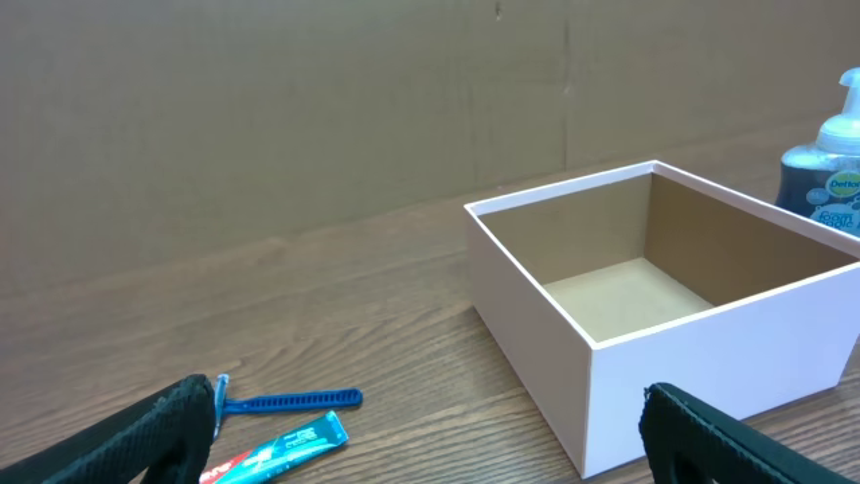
[request] To close the gap between the bottle located at 820,187 and the toothpaste located at 317,437 by moving only the bottle located at 820,187, which way should the arm slide it in the image, left or right?
[reply] Left
[request] Would turning the camera right reduce the error in centring the box located at 652,280?
[reply] Yes
[request] The bottle located at 820,187 is not as close as the toothpaste located at 317,437 to which side edge of the photo, right or left?
[reply] Left
[request] Which side of the box located at 652,280 would you tap to send it toward the middle of the picture, right or left?
[reply] Right
